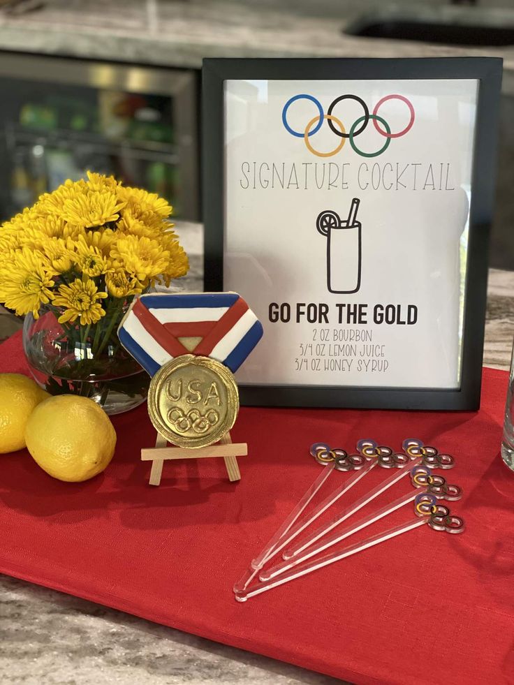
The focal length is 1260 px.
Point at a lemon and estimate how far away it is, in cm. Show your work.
Location: (70, 438)
Edge pixels: (32, 412), (108, 463)
Size in the image = sqrt((108 - 32)^2 + (463 - 412)^2) = 92 px
Physical size: about 5.8 cm
Distance = focal length * physical size / size in the image = 1260 * 5.8 / 92 = 79.4 cm
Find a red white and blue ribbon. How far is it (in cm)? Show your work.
Location: (189, 322)
Edge pixels: (118, 330), (262, 326)
Size in the image = sqrt((262 - 118)^2 + (330 - 326)^2) = 144 px
Physical size: about 9.2 cm
Distance = focal length * physical size / size in the image = 1260 * 9.2 / 144 = 80.5 cm
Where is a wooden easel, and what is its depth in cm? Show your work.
Location: (194, 454)
Edge pixels: (141, 458), (247, 452)
Size in the image = sqrt((247 - 141)^2 + (458 - 452)^2) = 106 px
Physical size: about 6.8 cm
Distance = focal length * physical size / size in the image = 1260 * 6.8 / 106 = 80.8 cm
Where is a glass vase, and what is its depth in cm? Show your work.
Location: (84, 361)
Edge pixels: (23, 327), (147, 393)
Size in the image = sqrt((147 - 23)^2 + (393 - 327)^2) = 140 px
Physical size: about 9.6 cm
Distance = focal length * physical size / size in the image = 1260 * 9.6 / 140 = 86.4 cm
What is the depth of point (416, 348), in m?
0.883
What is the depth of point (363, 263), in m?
0.871
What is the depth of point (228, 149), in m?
0.860
